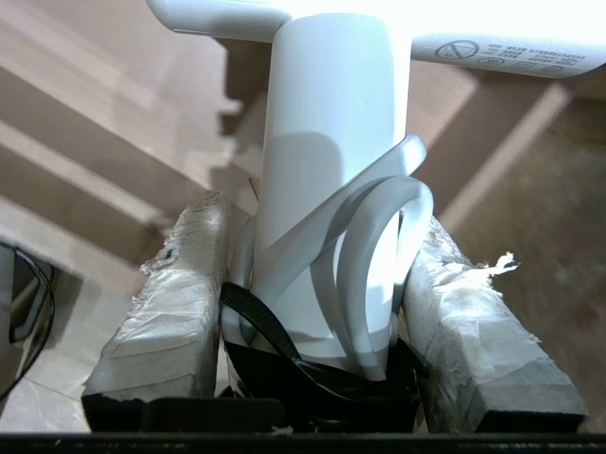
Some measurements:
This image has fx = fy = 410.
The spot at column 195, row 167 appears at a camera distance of 42.7 cm.
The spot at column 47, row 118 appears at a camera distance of 35.9 cm.
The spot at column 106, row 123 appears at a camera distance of 39.9 cm.
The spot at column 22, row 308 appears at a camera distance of 56.4 cm.
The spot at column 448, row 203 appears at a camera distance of 37.3 cm.
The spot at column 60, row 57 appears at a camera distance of 37.1 cm.
